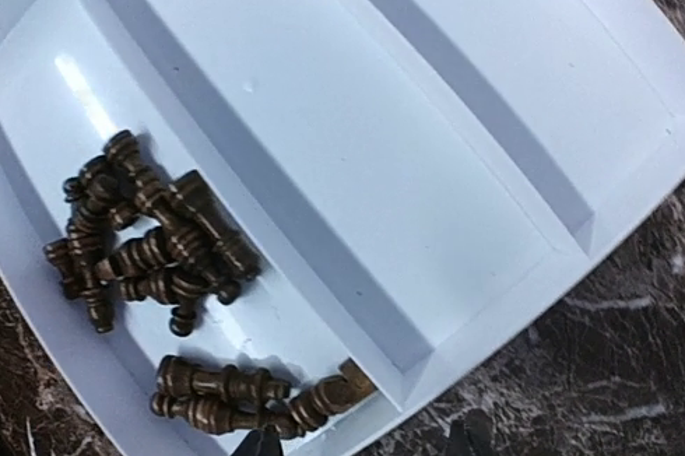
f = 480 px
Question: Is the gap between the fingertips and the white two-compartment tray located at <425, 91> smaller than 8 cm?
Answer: No.

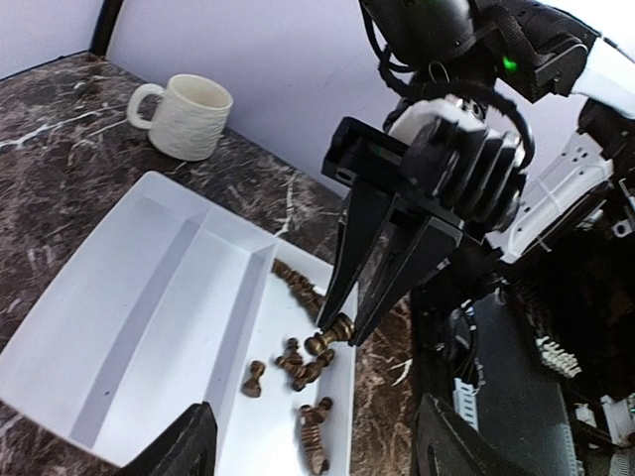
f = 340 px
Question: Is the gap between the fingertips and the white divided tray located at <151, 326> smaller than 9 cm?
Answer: No.

